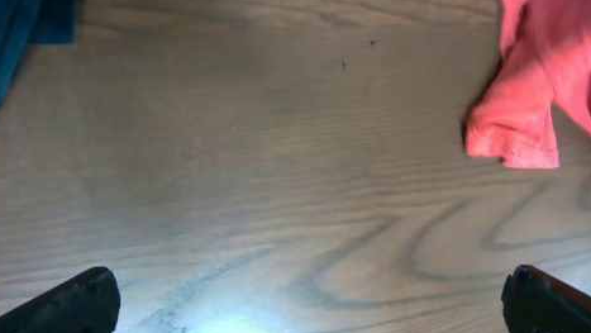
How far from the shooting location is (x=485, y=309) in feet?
1.303

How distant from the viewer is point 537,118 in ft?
1.374

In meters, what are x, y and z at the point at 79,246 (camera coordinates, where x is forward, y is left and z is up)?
(0.296, 0.151, -0.055)

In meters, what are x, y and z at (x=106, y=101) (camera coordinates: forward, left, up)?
(0.305, 0.138, 0.048)

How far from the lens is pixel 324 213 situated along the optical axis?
1.156ft

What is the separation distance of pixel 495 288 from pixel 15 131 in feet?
1.414

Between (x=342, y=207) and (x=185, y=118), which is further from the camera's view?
(x=342, y=207)

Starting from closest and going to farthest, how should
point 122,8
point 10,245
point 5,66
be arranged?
point 5,66 < point 10,245 < point 122,8

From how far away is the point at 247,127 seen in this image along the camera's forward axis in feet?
1.104

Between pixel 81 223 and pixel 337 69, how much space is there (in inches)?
9.32

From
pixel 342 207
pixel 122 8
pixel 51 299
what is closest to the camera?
pixel 51 299

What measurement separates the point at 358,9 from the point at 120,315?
32.0 centimetres

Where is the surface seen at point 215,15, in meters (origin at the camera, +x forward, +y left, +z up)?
(0.334, 0.065, 0.124)

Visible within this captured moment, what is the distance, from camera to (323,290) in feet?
1.144

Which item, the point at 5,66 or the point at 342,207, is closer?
the point at 5,66

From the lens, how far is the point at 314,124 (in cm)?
35.5

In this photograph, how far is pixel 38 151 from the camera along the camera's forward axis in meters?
0.291

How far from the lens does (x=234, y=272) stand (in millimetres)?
327

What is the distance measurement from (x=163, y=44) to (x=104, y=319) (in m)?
0.267

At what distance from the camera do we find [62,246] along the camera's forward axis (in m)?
0.292

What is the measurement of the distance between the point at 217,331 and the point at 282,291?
57 millimetres

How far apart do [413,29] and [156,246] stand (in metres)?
0.302
